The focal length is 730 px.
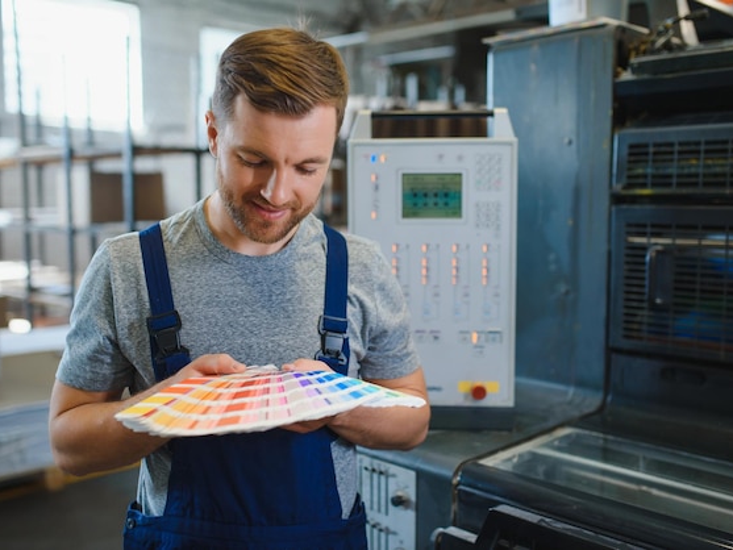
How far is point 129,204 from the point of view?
4.32 meters

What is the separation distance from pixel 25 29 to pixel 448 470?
7933 millimetres

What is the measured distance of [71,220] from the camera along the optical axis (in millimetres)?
4835

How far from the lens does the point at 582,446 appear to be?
4.93 feet

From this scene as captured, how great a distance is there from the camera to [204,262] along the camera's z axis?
43.6 inches

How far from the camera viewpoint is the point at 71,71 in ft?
25.4

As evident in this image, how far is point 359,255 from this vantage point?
120 cm

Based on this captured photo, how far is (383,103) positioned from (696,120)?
530cm

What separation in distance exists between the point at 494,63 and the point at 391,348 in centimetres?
103

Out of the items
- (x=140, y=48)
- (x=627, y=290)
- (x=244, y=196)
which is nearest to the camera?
(x=244, y=196)

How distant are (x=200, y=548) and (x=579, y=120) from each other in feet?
4.25

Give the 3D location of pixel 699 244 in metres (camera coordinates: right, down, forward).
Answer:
(0.70, -0.07, 1.54)

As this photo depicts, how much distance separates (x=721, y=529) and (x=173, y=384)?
2.70ft

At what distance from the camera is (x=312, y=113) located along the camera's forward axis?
103cm

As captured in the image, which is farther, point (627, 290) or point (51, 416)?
point (627, 290)

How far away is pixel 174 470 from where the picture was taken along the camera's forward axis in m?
1.08

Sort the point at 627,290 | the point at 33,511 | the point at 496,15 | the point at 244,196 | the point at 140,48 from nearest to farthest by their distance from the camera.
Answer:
the point at 244,196 < the point at 627,290 < the point at 33,511 < the point at 496,15 < the point at 140,48

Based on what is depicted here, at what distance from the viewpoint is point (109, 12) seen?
27.2 feet

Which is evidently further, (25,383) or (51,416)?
(25,383)

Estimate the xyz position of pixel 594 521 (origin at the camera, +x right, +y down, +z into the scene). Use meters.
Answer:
(0.36, 0.39, 1.16)

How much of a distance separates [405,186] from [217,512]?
0.83m

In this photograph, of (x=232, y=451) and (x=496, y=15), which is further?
(x=496, y=15)

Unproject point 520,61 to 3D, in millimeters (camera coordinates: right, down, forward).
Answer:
(399, -554, 1897)
